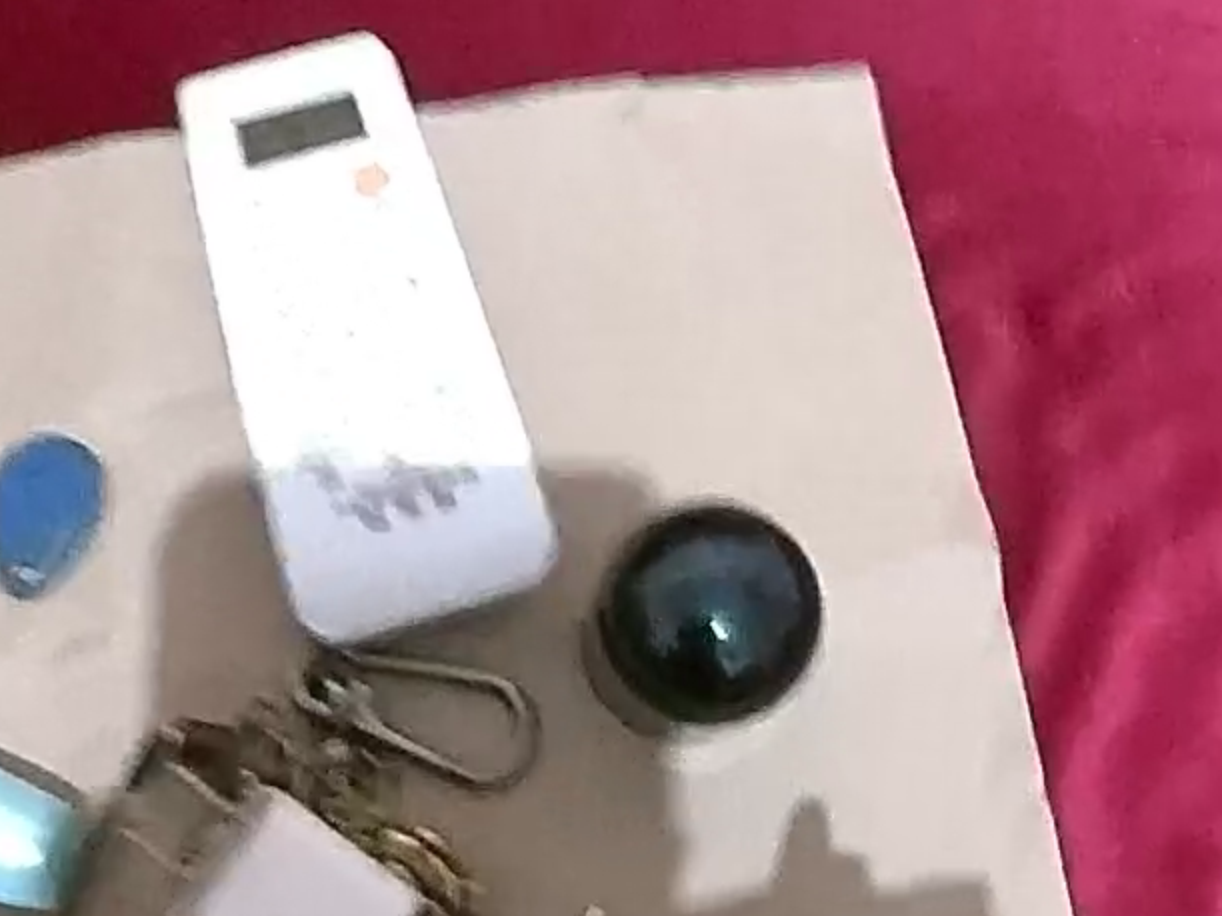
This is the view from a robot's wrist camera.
Input: To slide the clip away from the centre of the photo, which side of it should I push, right or left?
Output: Right
Input: If you faced the camera, which of your ears, right or left, would be nearer to the blue fob?
Output: Right
Input: To push the clip off the nearer of the photo's left and right edges, which side of it do I poke, right or left?
Output: Right
Input: If a tool must reach the white remote from the side facing the blue fob, is that left or right, from the camera's view?
Output: Left
Input: With image rows numbered from the top starting at zero, is the row number of the white remote smaller than that of the clip?
Output: Yes
Input: If this image were a map with north pointing up, which of the clip or the blue fob would lie further north?
Output: The blue fob
